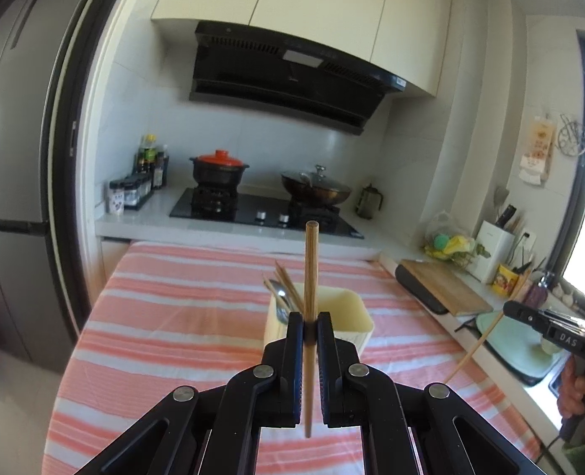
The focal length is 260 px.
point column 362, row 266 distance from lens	903 mm.
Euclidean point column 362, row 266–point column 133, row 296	738 mm.
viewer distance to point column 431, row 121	995 mm.
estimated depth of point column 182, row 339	417 mm.
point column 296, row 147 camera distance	1296 mm.
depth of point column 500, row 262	848 mm.
